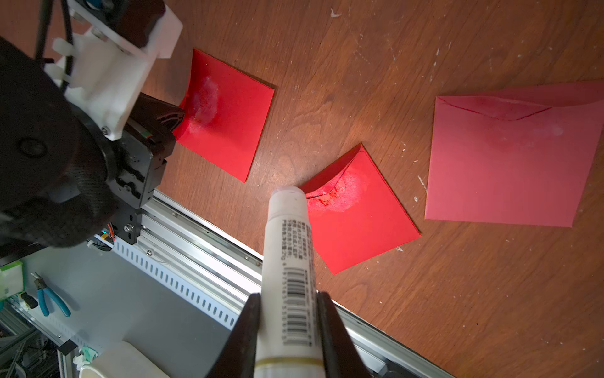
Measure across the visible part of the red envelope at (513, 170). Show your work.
Physical span: about 10.6 cm
Edge pixels: (511, 223), (518, 88)
Apparent span = sqrt((518 - 511)^2 + (223 - 88)^2) = 135 px
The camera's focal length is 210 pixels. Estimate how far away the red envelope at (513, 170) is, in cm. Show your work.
Distance = focal length * physical span / apparent span = 210 * 10.6 / 135 = 16.5 cm
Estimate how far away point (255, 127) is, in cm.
23.9
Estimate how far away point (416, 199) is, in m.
0.208
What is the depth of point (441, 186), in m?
0.198
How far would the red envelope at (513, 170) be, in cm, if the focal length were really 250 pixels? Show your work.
Distance = focal length * physical span / apparent span = 250 * 10.6 / 135 = 19.6 cm
